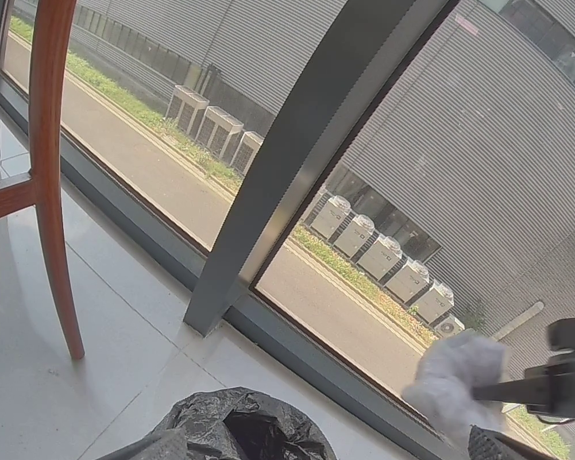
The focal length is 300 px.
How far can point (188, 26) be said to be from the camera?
0.557m

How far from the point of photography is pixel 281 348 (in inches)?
25.08

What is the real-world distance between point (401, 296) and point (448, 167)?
0.886ft

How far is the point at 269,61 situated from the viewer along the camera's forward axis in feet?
1.699

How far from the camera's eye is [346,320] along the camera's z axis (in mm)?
645

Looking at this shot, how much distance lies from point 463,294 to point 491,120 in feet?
1.065

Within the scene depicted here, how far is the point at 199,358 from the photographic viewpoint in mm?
576

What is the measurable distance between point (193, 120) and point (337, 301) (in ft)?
1.642

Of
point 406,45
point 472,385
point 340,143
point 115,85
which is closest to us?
point 472,385

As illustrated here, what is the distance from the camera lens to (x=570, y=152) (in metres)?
0.358

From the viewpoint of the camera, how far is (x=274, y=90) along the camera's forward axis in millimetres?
534

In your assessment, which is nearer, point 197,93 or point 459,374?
point 459,374

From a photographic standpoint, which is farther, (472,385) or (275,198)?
(275,198)

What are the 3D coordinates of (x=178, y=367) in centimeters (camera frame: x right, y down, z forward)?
(-22.3, 26.5, 53.9)

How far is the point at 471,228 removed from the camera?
0.472 meters

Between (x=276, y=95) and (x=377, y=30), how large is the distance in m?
0.262

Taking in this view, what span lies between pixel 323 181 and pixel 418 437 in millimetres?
666

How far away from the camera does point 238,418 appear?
12.06 inches

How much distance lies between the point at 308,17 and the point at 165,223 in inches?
21.35

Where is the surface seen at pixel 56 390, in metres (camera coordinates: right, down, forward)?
(-0.408, 0.251, 0.393)

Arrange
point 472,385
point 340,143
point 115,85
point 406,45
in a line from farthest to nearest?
point 115,85 → point 340,143 → point 406,45 → point 472,385

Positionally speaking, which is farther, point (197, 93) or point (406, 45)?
point (197, 93)

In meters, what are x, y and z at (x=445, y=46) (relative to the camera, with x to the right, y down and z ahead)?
(0.232, -0.294, 0.398)
